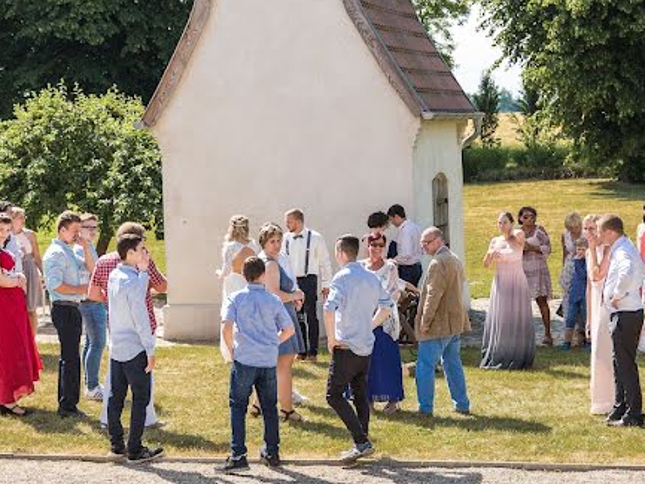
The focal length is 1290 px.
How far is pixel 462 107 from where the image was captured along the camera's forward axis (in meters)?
20.9

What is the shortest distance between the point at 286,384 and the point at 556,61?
81.6ft

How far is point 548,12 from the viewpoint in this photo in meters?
37.2

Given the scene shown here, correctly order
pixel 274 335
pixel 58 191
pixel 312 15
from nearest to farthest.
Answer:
1. pixel 274 335
2. pixel 312 15
3. pixel 58 191

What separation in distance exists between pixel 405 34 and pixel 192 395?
8.14 metres

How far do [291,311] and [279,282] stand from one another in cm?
85

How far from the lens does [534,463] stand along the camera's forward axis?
449 inches

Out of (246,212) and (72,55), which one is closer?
(246,212)

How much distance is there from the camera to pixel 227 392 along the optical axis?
1531cm

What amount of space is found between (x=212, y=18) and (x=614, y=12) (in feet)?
62.7

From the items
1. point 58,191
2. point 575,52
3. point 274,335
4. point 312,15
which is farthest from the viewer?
point 575,52

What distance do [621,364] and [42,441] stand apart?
577 centimetres

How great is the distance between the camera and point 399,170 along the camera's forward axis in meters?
19.3

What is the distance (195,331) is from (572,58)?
64.6ft

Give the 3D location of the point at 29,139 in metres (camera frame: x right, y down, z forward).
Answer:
(-5.30, -1.87, 23.56)

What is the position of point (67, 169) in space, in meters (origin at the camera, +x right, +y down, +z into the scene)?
(-4.63, -1.33, 23.69)

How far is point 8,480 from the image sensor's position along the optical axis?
1162 centimetres

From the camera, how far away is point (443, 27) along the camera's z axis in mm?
51442

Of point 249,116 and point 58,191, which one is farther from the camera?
point 58,191

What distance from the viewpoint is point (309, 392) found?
15202 millimetres

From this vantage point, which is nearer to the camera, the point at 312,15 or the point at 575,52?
the point at 312,15

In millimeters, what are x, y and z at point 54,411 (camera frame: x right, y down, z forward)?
(-2920, 1844, 14382)

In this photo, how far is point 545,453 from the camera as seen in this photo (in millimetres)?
11825
